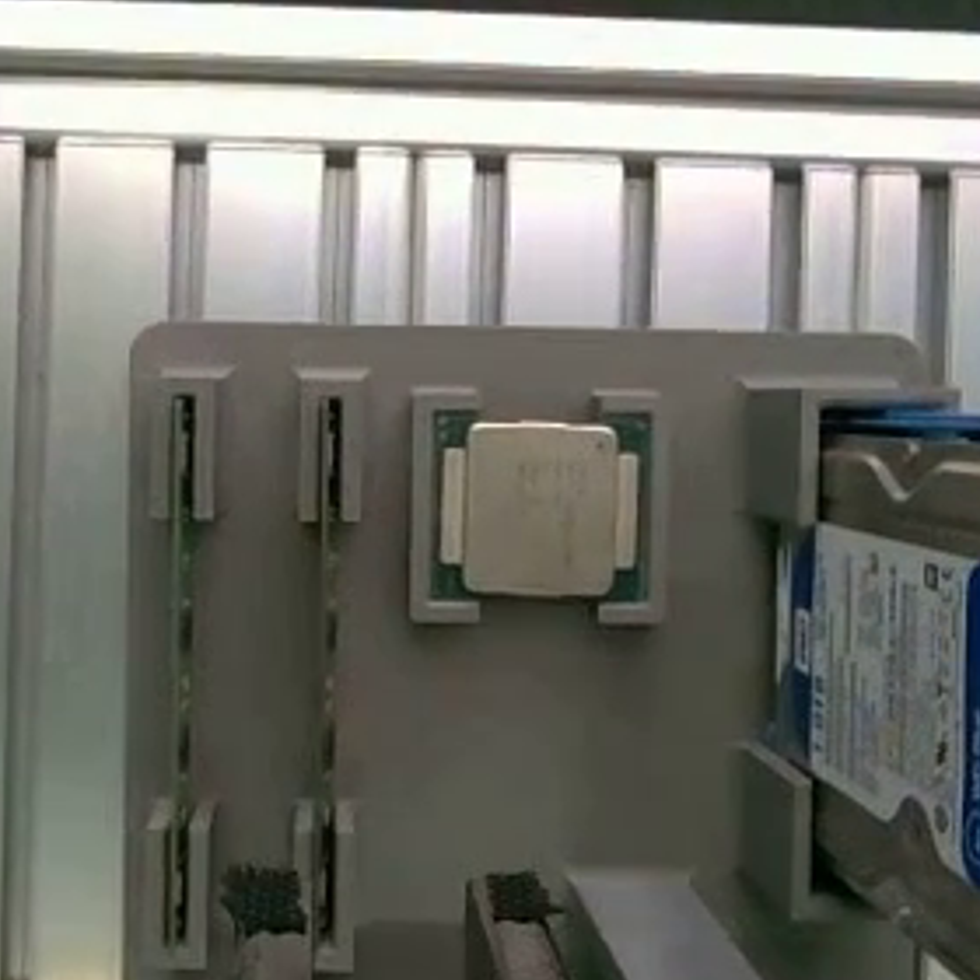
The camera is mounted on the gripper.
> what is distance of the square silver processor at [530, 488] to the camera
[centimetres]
34.5 cm
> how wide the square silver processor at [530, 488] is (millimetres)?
48 mm
